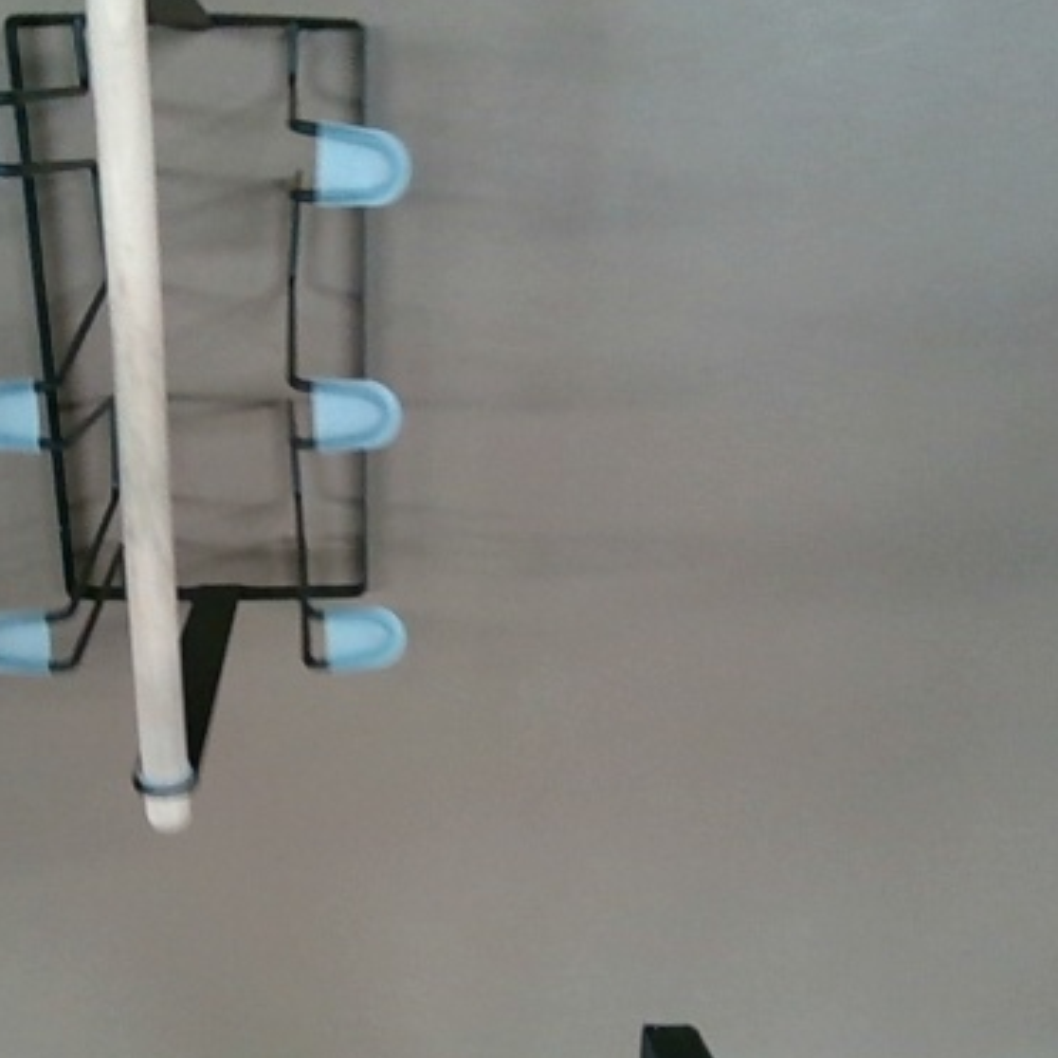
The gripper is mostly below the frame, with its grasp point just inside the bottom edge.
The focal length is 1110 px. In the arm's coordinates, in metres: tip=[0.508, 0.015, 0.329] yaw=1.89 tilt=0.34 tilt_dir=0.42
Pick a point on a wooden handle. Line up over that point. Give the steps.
Wooden handle: at (126, 265)
Going straight down, the gripper lands at: (334, 451)
Gap right in the picture ~ -0.045 m
Gap up in the picture ~ 0.097 m
Picture right, in the arm's axes = (cos(yaw), sin(yaw)) = (cos(1.89), sin(1.89)) = (-0.314, 0.949)
Picture up, in the arm's axes = (-sin(yaw), cos(yaw)) = (-0.949, -0.314)
Move = gap right * picture right + gap up * picture up = -0.045 * (-0.314, 0.949) + 0.097 * (-0.949, -0.314) = (-0.078, -0.073) m
New position = tip + move = (0.508, 0.015) + (-0.078, -0.073) = (0.430, -0.058) m
Length of the move = sqrt((-0.078)**2 + (-0.073)**2) = 0.107 m
Already lined up (within 0.02 m)? 0.107 >= 0.02, so no
